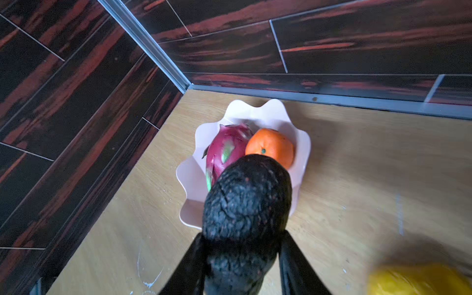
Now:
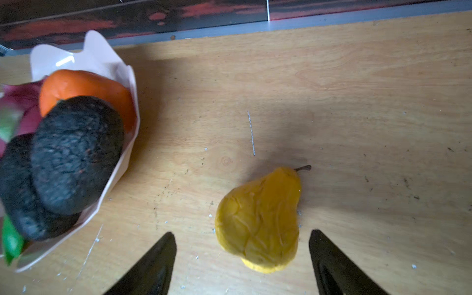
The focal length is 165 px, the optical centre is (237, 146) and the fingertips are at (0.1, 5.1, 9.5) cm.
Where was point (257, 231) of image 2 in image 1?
out of view
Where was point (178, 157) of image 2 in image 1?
[315, 204]
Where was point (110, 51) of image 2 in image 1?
[284, 114]
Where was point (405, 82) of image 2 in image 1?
out of view
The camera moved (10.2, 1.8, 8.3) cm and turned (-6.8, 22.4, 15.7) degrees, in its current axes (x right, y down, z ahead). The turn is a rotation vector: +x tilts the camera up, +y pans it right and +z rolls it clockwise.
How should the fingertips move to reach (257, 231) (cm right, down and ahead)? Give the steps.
Match in image 1: out of view, so can't triangulate
Estimated depth: about 10.9 cm
Right of the camera: about 1.3 cm
Down from the camera: about 5.2 cm
From the fingertips = (right, down, depth) - fingertips = (1.3, 5.2, 10.9) - (0.1, 5.1, 9.5) = (1.2, 0.1, 1.4) cm
Between the fingers? maybe
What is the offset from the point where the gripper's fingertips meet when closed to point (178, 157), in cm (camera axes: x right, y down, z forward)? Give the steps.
Match in image 1: (315, 204)
Lens distortion: small
Corrected for the turn = (315, 204) rotated by (6.8, -22.4, -15.7) degrees = (253, 166)
Shift in x = 253 - 178 = 75 px
Pixels from centre = 253 - 237 = 16 px
Depth = (focal length * move right - pixels from centre * move ahead) / shift = (165 * 10.2 - 16 * 8.3) / 75 = (1683 - 132.8) / 75 = 1550.2 / 75 = 20.7 cm
Right of the camera = (x - centre x) * depth / focal length = (178 - 237) * 20.7 / 165 = -7.4 cm
Down from the camera = (y - centre y) * depth / focal length = (157 - 146) * 20.7 / 165 = 1.4 cm
From the fingertips = (right, down, depth) - fingertips = (-7.4, 1.4, 20.7) - (0.1, 5.1, 9.5) = (-7.5, -3.7, 11.2) cm
Between the fingers? no
